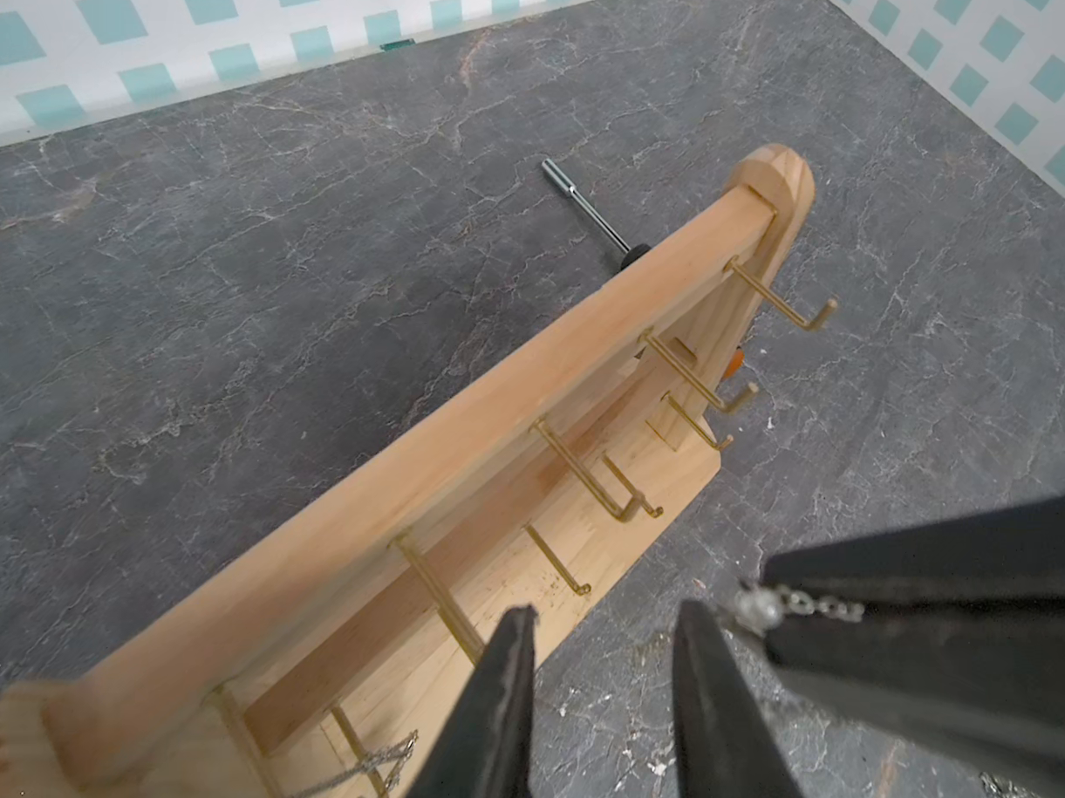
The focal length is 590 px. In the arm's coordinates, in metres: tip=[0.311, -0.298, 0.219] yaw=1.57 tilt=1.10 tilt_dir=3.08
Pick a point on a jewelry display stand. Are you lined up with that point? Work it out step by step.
Jewelry display stand: at (481, 387)
Spot straight below the gripper: (546, 722)
Error right in the image ≈ -0.027 m
Error up in the image ≈ 0.057 m
Image right, in the arm's axes = (cos(yaw), sin(yaw)) = (cos(1.57), sin(1.57)) = (0.001, 1.000)
Image up, in the arm's axes = (-sin(yaw), cos(yaw)) = (-1.000, 0.001)
Move = error right · image right + error up · image up = -0.027 · (0.001, 1.000) + 0.057 · (-1.000, 0.001) = (-0.057, -0.027) m
Goal = tip + move = (0.311, -0.298) + (-0.057, -0.027) = (0.254, -0.325) m
Distance to move = √((-0.057)² + (-0.027)²) = 0.063 m
Lined up (within 0.02 m)? 0.063 ≥ 0.02, so no
